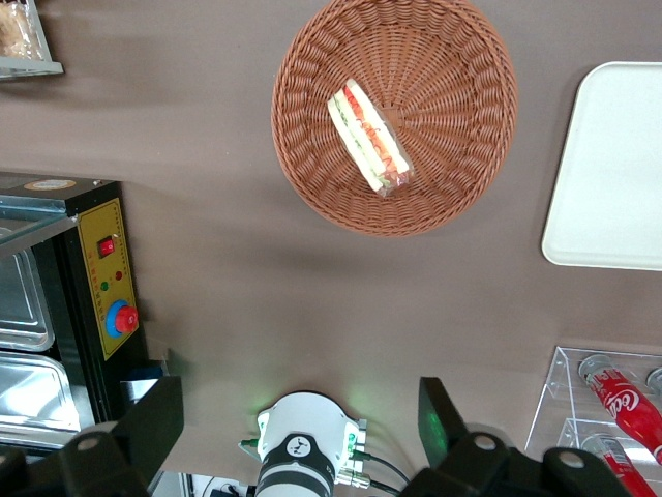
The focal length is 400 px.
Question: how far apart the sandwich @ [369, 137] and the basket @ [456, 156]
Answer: About 0.142 m

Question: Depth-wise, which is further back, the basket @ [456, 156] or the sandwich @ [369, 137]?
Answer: The basket

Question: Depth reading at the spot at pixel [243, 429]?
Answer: About 0.779 m

